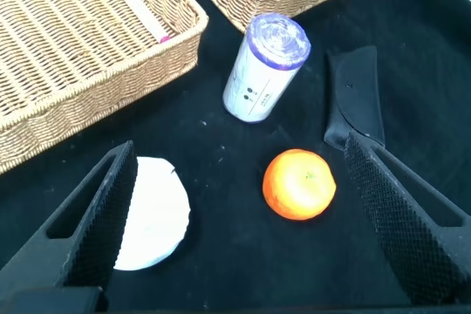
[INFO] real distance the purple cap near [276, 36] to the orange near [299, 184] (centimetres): 14.4
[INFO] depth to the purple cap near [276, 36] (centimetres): 26.4
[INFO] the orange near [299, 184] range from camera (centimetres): 28.0
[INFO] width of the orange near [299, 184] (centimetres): 7.1
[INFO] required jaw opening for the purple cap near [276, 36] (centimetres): 6.1
